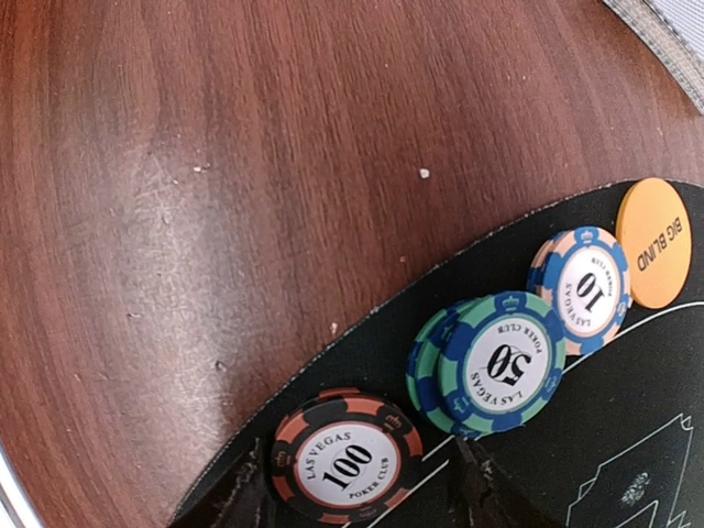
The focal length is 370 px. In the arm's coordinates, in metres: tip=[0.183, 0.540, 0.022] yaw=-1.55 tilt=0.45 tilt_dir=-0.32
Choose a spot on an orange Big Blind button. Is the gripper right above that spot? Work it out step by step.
Orange Big Blind button: at (653, 230)
Where the gripper would land: (363, 461)
Offset right in the image ~ 0.108 m
Offset up in the image ~ 0.064 m
Image right, in the arm's axes = (cos(yaw), sin(yaw)) = (cos(-1.55), sin(-1.55)) = (0.021, -1.000)
Image up, in the arm's axes = (-sin(yaw), cos(yaw)) = (1.000, 0.021)
Move = offset right * image right + offset up * image up = 0.108 * (0.021, -1.000) + 0.064 * (1.000, 0.021) = (0.066, -0.107) m
Goal = tip + move = (0.183, 0.540) + (0.066, -0.107) = (0.249, 0.433) m
Length of the move = sqrt(0.066**2 + (-0.107)**2) = 0.126 m
Lined up (within 0.02 m)? 0.126 >= 0.02, so no
